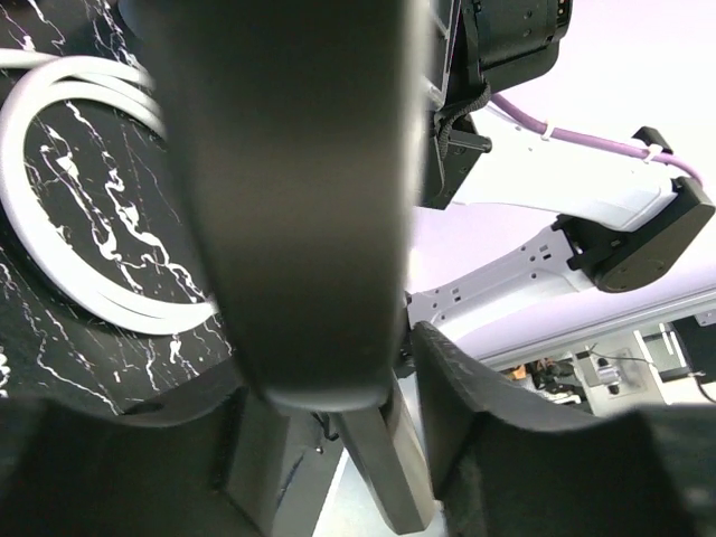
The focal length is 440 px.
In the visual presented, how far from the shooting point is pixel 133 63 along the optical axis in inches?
18.95

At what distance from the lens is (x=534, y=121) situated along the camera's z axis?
0.305 metres

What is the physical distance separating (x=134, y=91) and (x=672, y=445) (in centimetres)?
51.7

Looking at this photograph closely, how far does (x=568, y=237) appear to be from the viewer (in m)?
0.424

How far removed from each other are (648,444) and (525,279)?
0.425m

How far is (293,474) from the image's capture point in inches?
17.76

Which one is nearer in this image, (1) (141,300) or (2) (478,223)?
(1) (141,300)

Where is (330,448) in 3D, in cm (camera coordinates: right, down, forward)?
(-3.5, 21.2, 52.6)

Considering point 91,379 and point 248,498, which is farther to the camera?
point 91,379

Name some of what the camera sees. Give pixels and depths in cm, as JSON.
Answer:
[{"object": "white hose", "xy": [45, 229], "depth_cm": 30.4}]

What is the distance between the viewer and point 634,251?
0.372 meters

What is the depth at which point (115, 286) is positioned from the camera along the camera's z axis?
335 millimetres

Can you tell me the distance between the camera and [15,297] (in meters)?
0.288

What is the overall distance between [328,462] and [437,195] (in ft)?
1.206

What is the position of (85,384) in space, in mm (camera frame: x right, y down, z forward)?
(-195, 79, 307)

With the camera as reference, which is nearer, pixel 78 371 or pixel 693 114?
pixel 78 371

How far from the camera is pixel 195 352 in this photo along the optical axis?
1.327 feet

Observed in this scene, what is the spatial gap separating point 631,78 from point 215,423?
0.768 meters
